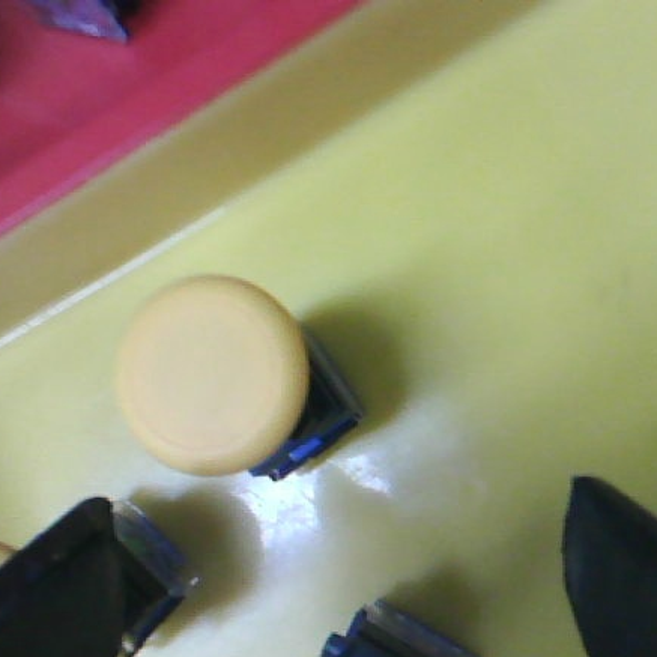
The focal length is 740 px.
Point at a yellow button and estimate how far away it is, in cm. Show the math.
Position in the image: (212, 361)
Edges: (213, 275), (213, 474)
Size in pixels = 474 − 275 = 199 px
Actual size ≈ 3.8 cm
Depth = focal length × actual size ÷ size in pixels = 740 × 3.8 ÷ 199 = 14.1 cm
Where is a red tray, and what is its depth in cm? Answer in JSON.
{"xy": [59, 104], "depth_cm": 23.6}
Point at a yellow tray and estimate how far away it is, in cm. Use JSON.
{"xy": [537, 214], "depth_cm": 21.1}
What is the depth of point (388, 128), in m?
0.221
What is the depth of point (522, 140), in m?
0.214
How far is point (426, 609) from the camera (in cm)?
20.3
